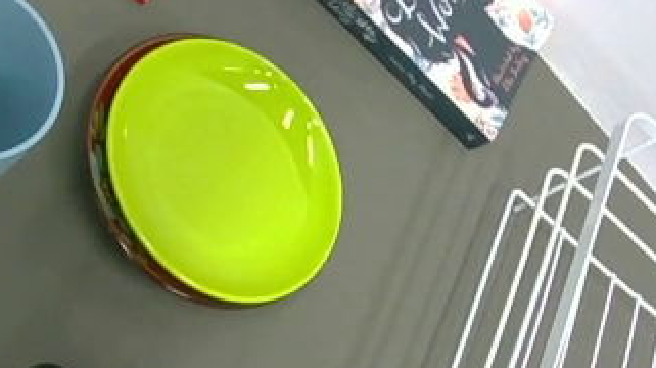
(1) Check this for me: is the lime-green plate at (225, 168) wider than 20 cm? Return JSON.
Solution: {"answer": false}
(2) In the picture, would the lime-green plate at (225, 168) be moved right or left to get to the red-rimmed plate at (103, 182)? Return JSON.
Solution: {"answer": "left"}
